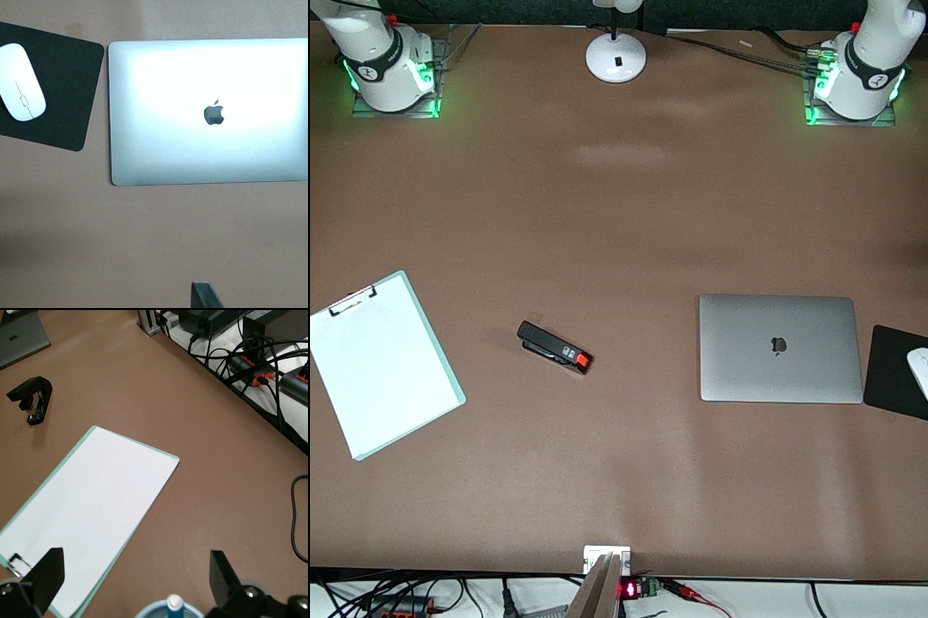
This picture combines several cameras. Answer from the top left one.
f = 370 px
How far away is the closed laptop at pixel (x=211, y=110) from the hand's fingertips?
Estimated at 43.2 centimeters.
